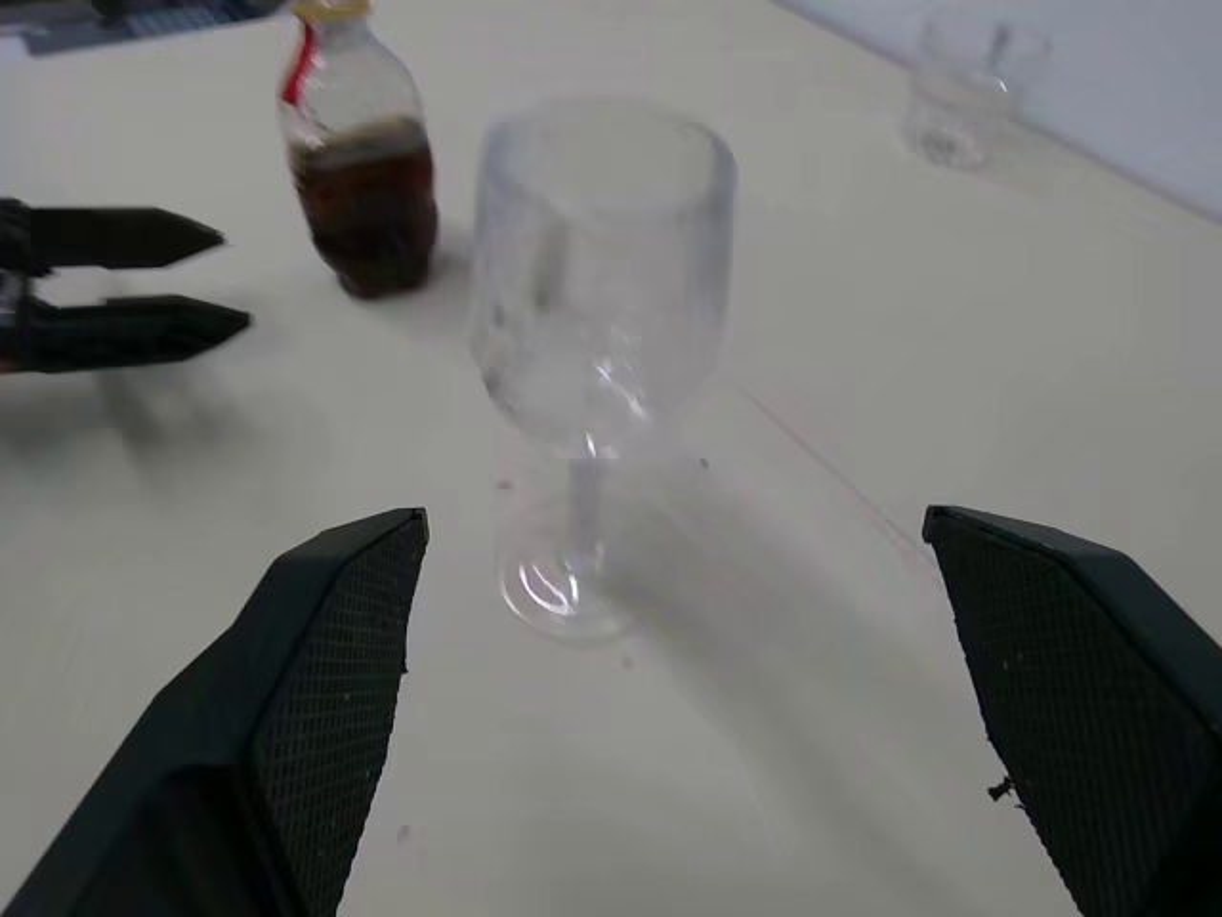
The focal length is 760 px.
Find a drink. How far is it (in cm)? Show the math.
Position in the image: (367, 180)
Edge pixels: (352, 131), (398, 290)
Span in pixels = sqrt((398 - 352)^2 + (290 - 131)^2) = 166 px
Physical span ≈ 8.5 cm
Distance = focal length * physical span / span in pixels = 760 * 8.5 / 166 = 38.9 cm
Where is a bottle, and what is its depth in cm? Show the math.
Position in the image: (350, 100)
Edge pixels: (290, 158), (424, 130)
Span in pixels = sqrt((424 - 290)^2 + (158 - 130)^2) = 137 px
Physical span ≈ 6.4 cm
Distance = focal length * physical span / span in pixels = 760 * 6.4 / 137 = 35.5 cm
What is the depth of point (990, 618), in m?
0.088
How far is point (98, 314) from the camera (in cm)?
29.5
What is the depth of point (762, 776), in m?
0.255
